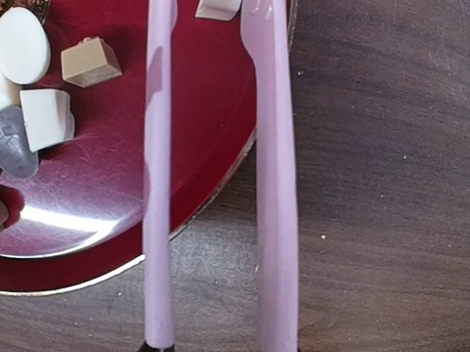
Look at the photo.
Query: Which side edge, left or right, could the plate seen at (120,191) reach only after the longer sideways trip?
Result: right
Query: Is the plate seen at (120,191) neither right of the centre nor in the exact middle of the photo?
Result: yes
